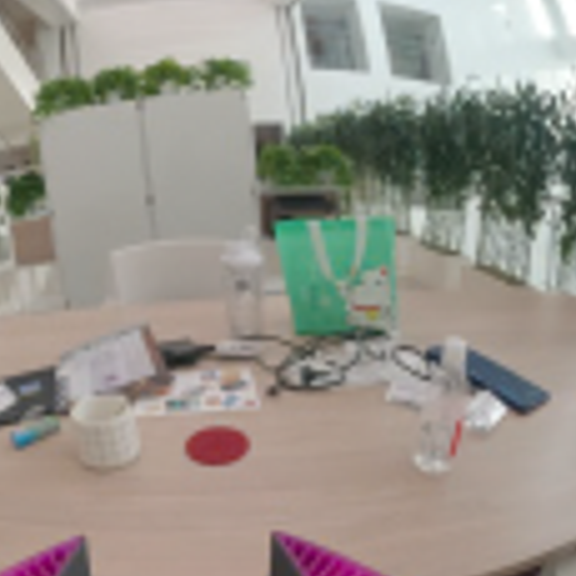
Operator: Need to know if the point at x=147, y=157 is further from the camera than the point at x=82, y=483. Yes or no?
Robot: Yes.
Operator: How far away does the point at x=508, y=553 sit from the point where this was shot? Report lengths in inches.
Robot: 14.6 in.
Operator: distance from camera to the point at x=87, y=473? Report lengths in inches.
Robot: 19.1 in.
Operator: what's the real distance the point at x=518, y=227 to the point at x=87, y=473
Report lengths in inches.
Robot: 124.3 in.
Operator: I want to know how far the point at x=518, y=227 is from the camera. Report lengths in inches.
Robot: 111.9 in.
Operator: checking depth order, the point at x=182, y=142 or the point at x=237, y=428 nearer the camera?
Robot: The point at x=237, y=428.
Operator: Estimate the distance that separates the point at x=82, y=483 and the point at x=147, y=157. Report lengths in inches.
Robot: 108.4 in.
